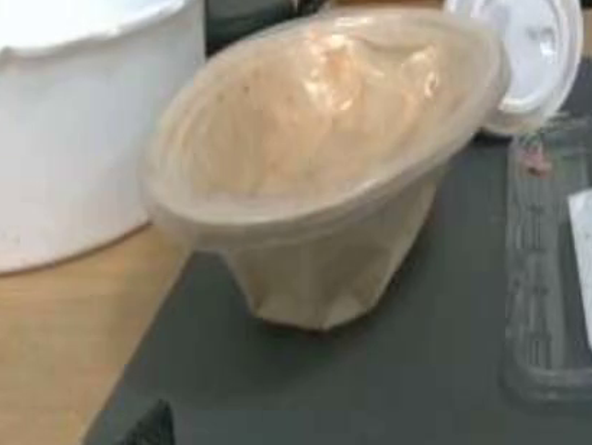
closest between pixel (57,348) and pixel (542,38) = Pixel (57,348).
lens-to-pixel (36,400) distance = 0.314 metres.
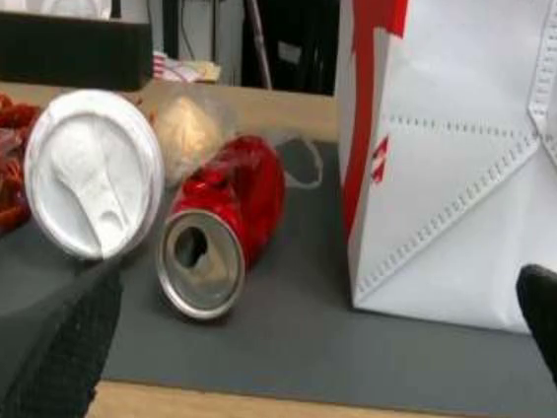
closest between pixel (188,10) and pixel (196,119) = Pixel (196,119).
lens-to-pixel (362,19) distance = 0.320 metres.
